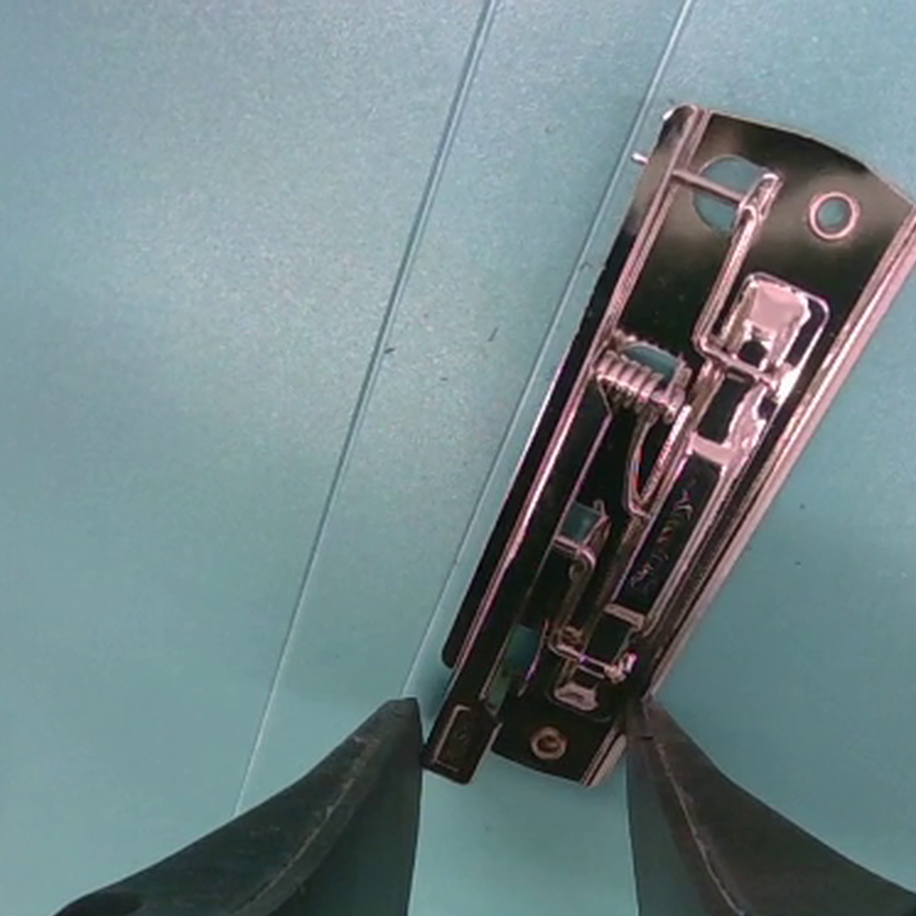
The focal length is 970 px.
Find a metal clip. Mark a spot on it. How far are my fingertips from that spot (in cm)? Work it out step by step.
Where the fingertips would meet: at (522, 722), depth ~ 14.9 cm
Metal clip: at (764, 251), depth ~ 11.4 cm
Forward = object depth - fingertip depth = 11.4 - 14.9 = -3.5 cm
Right of the fingertips ~ 3.0 cm
Down from the fingertips ~ -6.0 cm
Straight-line distance = sqrt(forward**2 + right**2 + down**2) = sqrt((-3.5)**2 + 3.0**2 + (-6.0)**2) = 7.6 cm
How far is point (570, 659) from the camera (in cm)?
14.3
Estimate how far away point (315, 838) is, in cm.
9.1
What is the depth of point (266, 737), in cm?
17.2
